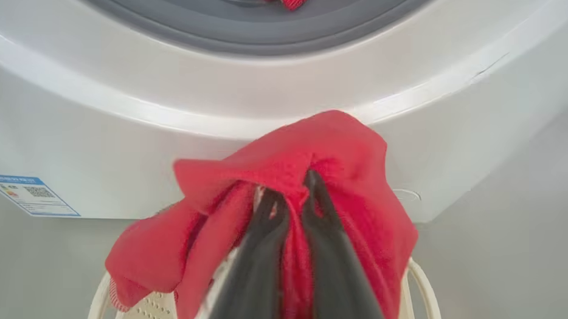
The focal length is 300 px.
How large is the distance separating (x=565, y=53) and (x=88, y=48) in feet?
1.115

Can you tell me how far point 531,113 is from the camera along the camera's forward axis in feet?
0.809

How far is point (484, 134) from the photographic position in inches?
10.71

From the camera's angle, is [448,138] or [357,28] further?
[448,138]

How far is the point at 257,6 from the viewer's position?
0.745 ft

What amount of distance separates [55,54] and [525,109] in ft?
1.231

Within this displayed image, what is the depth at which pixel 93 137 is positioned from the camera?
268mm

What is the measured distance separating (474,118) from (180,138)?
0.261 meters

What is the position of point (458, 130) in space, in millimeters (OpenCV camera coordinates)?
(161, -26, 267)

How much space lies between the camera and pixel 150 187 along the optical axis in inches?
13.80

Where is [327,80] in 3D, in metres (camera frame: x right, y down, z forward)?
(0.035, -0.064, 0.238)

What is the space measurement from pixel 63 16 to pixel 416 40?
0.792 ft

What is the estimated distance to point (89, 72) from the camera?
0.740ft

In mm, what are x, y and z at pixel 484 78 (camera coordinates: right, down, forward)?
(152, -61, 213)

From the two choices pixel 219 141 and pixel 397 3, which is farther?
pixel 219 141

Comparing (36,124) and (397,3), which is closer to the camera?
(397,3)

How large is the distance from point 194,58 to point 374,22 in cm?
13.2

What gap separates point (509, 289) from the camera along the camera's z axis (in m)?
0.445

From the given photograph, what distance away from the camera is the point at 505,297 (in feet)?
1.440

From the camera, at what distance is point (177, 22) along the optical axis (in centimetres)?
20.9

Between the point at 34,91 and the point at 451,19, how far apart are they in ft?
1.012
